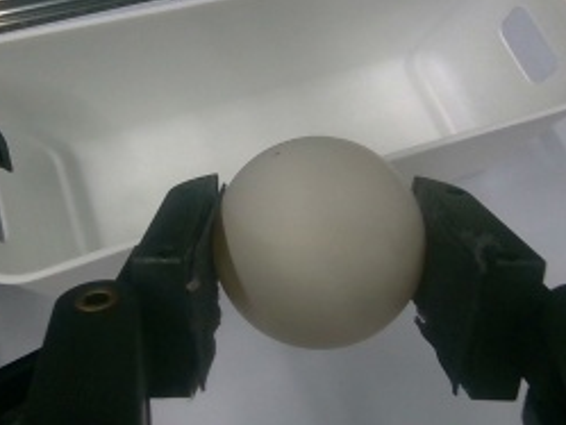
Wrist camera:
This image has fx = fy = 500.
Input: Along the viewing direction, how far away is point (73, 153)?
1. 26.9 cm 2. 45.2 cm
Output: 1
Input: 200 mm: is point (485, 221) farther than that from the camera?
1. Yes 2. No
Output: 2
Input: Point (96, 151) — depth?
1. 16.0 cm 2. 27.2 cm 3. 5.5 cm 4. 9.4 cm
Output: 2
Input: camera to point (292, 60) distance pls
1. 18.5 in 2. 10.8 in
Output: 2
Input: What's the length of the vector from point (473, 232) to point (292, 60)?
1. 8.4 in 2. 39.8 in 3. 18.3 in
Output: 1
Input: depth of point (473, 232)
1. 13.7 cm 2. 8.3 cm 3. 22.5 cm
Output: 2
